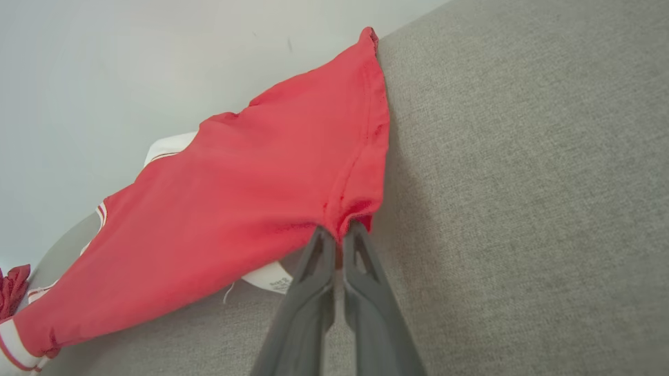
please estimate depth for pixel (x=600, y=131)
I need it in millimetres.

142 mm

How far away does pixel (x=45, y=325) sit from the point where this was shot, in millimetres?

228 mm

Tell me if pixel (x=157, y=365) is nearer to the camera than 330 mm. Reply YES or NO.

YES

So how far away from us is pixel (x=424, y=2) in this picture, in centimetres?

45.6 cm

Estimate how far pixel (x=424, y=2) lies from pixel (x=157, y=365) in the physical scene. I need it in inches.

19.4 in

